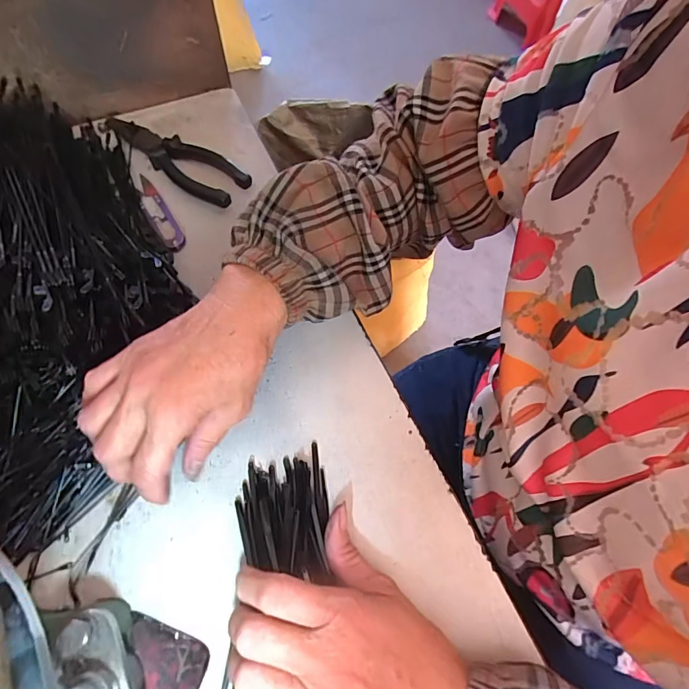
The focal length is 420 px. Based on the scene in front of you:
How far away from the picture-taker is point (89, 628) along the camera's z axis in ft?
0.75

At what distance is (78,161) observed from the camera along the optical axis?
0.39 metres

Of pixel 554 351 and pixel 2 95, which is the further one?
pixel 2 95

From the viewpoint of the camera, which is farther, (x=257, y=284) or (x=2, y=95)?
(x=2, y=95)

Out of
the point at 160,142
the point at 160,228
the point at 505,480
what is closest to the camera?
the point at 505,480

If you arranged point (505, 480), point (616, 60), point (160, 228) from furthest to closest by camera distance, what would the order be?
point (160, 228)
point (505, 480)
point (616, 60)

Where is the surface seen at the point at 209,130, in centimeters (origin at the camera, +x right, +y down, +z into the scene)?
(-14.3, -22.6, 44.7)

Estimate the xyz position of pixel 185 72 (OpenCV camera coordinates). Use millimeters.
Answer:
(-169, -289, 450)

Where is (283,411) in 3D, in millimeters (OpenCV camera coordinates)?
(-46, 51, 321)

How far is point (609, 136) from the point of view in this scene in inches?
7.87

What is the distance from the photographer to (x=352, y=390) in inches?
13.01

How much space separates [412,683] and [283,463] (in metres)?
0.15

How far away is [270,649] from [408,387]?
30.0 centimetres

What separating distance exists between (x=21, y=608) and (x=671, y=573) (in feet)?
1.01

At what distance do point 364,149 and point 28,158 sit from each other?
10.80 inches

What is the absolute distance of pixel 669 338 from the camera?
0.625 feet

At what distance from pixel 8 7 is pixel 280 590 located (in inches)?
19.62

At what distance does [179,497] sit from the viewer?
29.3 cm

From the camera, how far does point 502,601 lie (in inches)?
10.68

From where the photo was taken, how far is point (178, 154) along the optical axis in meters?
0.42

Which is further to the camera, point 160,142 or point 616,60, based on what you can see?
point 160,142

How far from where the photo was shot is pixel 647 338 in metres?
0.20

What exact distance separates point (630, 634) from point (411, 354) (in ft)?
3.08
